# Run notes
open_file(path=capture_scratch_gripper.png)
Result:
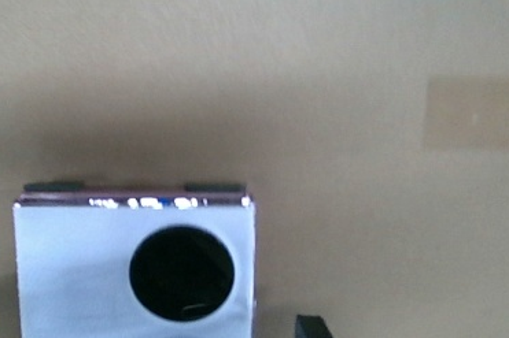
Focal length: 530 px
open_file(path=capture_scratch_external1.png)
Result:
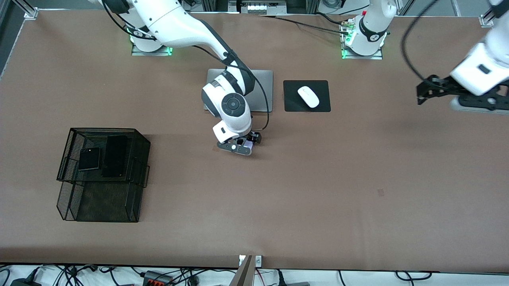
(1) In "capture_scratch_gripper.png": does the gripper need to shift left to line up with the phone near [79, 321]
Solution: yep
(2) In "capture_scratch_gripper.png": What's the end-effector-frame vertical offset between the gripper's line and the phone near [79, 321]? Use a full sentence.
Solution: In the eye-in-hand camera, the up/down gap between the gripper's aim and the phone near [79, 321] is 0.4in up.
